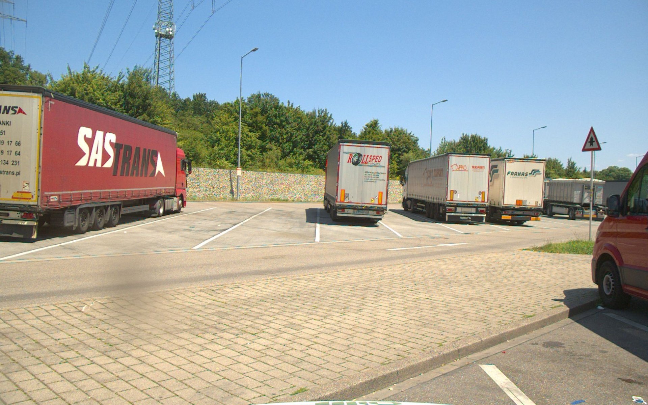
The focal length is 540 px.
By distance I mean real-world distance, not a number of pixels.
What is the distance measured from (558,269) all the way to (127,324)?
8.83m

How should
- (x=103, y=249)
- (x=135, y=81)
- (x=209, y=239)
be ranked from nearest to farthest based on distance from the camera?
(x=103, y=249)
(x=209, y=239)
(x=135, y=81)

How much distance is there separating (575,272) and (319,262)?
5432mm

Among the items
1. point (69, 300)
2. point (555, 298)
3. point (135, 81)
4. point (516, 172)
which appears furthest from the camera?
point (135, 81)

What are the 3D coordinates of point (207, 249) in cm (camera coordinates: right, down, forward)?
(-347, 136, 1553)

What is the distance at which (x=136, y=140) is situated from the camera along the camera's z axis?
21.9 meters

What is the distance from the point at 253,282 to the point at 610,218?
553cm

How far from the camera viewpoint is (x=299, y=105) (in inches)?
2328

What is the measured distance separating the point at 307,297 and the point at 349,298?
0.59 meters

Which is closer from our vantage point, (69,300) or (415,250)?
(69,300)

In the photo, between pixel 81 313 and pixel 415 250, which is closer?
pixel 81 313

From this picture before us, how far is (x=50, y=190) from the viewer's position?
15.1 meters

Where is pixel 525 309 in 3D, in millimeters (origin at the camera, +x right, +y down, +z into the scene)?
(2651, 1422, 7347)

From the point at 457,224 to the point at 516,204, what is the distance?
14.2ft

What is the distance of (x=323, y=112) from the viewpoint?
6206 centimetres

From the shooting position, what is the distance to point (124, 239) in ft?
54.7

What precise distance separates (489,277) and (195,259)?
22.5 ft

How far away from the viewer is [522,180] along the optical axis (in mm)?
33081

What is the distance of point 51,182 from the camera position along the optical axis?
15.2 metres

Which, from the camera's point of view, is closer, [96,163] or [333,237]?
[96,163]

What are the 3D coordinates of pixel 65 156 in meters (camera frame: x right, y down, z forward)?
(-7.70, -1.18, 15.90)

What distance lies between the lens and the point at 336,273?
968cm

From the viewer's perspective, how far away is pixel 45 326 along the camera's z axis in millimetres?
5626
